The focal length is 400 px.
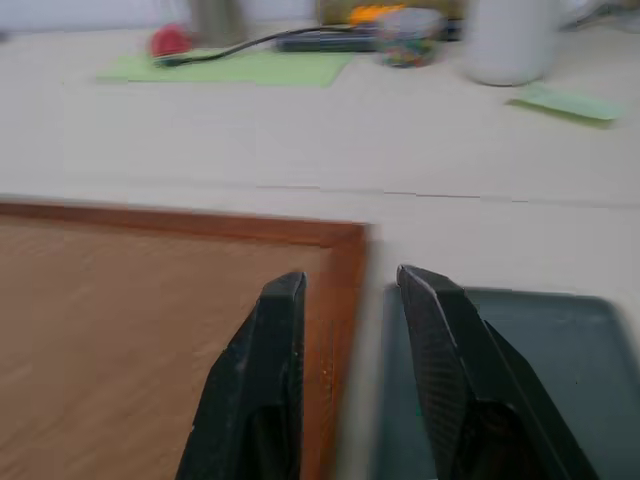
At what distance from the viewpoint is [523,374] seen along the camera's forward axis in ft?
0.205

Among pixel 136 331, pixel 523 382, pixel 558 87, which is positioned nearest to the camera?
pixel 523 382

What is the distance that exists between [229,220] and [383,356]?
0.114 m

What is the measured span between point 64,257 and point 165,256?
2.31 inches

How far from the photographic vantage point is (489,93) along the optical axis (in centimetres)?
34.0

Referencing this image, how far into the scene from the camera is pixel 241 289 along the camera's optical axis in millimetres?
184

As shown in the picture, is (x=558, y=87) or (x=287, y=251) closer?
(x=287, y=251)

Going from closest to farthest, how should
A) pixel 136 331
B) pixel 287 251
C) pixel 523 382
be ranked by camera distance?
1. pixel 523 382
2. pixel 136 331
3. pixel 287 251

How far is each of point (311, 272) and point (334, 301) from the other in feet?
0.073

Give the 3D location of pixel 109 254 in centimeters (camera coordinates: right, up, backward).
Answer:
(-11.1, -0.7, -21.1)

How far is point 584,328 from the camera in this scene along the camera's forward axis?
0.532ft

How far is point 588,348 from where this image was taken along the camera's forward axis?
0.156m

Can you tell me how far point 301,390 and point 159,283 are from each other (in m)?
0.141

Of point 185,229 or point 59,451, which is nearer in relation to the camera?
point 59,451

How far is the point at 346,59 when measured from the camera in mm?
433

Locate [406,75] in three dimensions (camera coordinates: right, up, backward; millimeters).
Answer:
(89, 163, -385)

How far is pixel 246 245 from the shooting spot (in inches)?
8.13

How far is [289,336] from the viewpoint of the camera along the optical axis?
69 millimetres

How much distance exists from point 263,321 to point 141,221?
0.594 feet

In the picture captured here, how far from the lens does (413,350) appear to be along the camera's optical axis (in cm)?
9.1

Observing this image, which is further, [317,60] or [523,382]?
[317,60]

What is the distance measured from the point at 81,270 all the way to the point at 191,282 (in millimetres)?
64

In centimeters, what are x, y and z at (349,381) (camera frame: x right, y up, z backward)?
(1.2, -5.3, -14.7)
